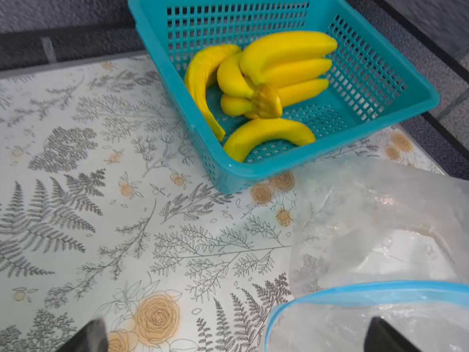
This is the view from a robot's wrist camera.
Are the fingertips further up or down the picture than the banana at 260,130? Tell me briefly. In the picture, the fingertips appear further down.
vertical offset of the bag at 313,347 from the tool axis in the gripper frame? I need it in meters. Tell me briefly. The gripper should go 0.170 m down.
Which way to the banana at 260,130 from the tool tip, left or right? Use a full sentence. To center on the banana at 260,130, the arm must translate right.
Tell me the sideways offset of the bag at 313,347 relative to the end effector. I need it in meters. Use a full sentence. The side offset from the fingertips to the bag at 313,347 works out to 0.081 m to the right.
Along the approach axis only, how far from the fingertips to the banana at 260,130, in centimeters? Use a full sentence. Along the gripper's pointing direction, the banana at 260,130 lies ahead of the fingertips by 27.3 cm.
